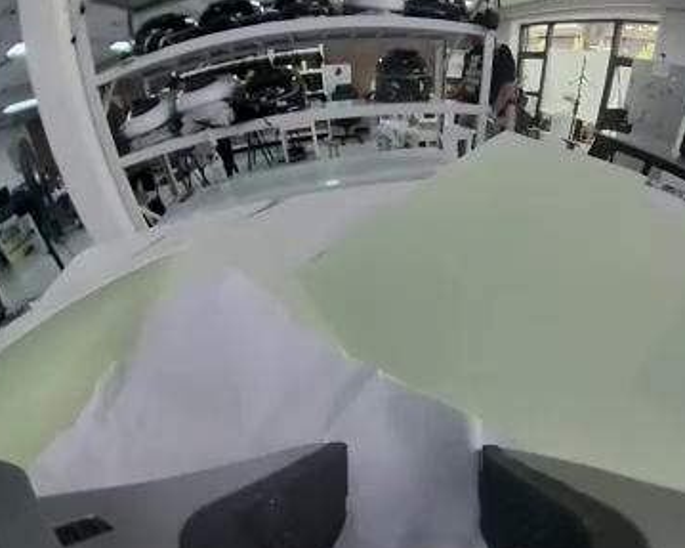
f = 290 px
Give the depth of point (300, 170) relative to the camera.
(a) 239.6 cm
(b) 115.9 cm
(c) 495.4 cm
(a)
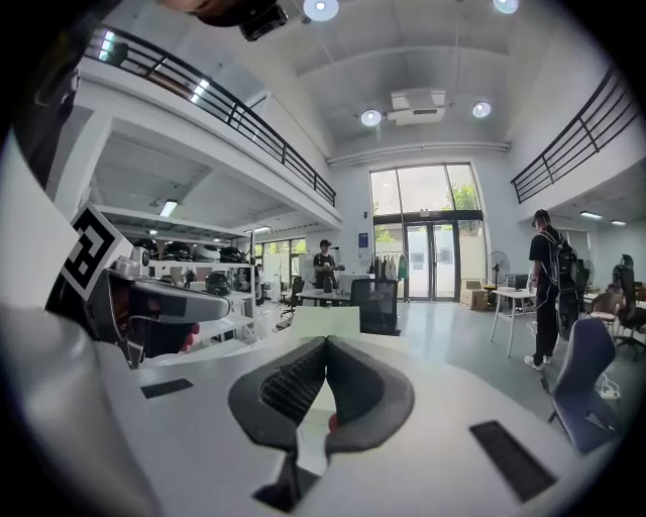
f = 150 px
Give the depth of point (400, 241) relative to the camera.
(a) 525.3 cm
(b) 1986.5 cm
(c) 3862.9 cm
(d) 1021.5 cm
(a)
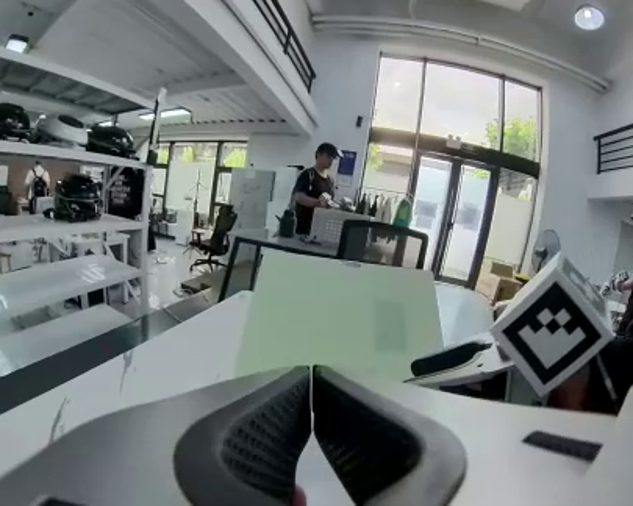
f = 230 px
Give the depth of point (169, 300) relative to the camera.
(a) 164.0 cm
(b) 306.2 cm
(b)
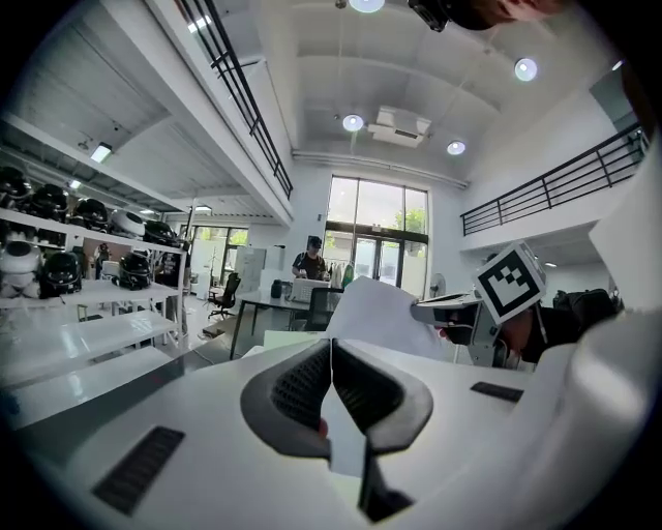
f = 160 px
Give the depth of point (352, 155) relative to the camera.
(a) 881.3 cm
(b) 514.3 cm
(b)
